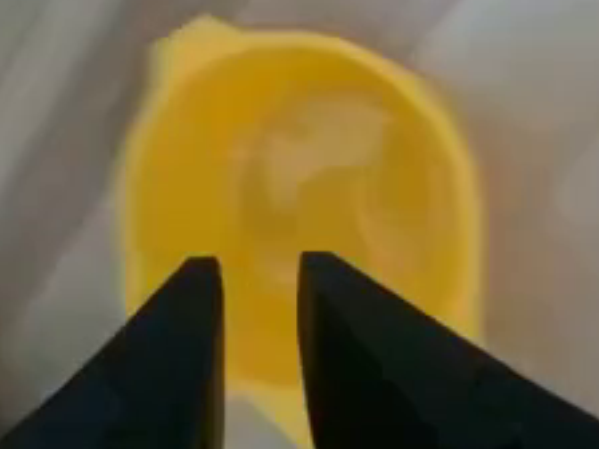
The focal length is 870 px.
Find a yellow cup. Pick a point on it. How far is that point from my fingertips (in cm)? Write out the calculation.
Where the fingertips would meet: pixel (257, 295), depth ≈ 11.0 cm
Yellow cup: pixel (308, 199), depth ≈ 22.1 cm
Forward = object depth - fingertip depth = 22.1 - 11.0 = 11.1 cm
Right of the fingertips ≈ 2.3 cm
Down from the fingertips ≈ -0.5 cm
Straight-line distance = sqrt(forward^2 + right^2 + down^2) = sqrt(11.1^2 + 2.3^2 + (-0.5)^2) = 11.3 cm
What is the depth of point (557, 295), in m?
0.20
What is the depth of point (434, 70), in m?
0.21
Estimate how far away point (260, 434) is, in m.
0.23
